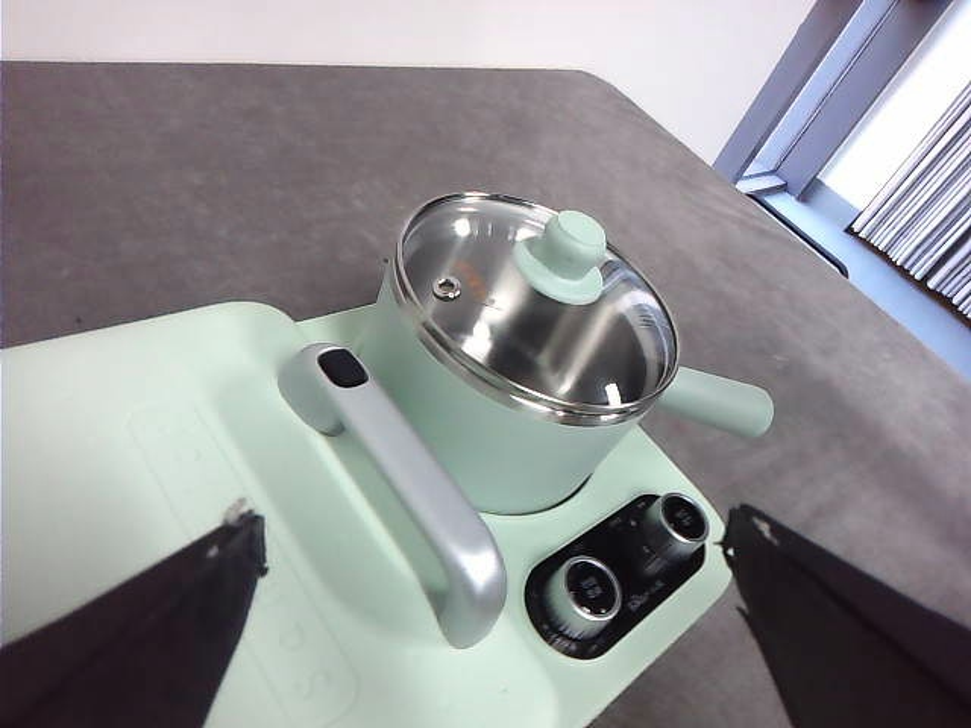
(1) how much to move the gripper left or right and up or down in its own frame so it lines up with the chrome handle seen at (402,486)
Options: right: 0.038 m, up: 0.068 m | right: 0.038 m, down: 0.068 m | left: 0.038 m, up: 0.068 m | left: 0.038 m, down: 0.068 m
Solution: left: 0.038 m, down: 0.068 m
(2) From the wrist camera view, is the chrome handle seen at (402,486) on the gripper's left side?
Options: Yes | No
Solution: Yes
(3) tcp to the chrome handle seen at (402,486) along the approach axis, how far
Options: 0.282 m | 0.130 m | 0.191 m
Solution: 0.130 m
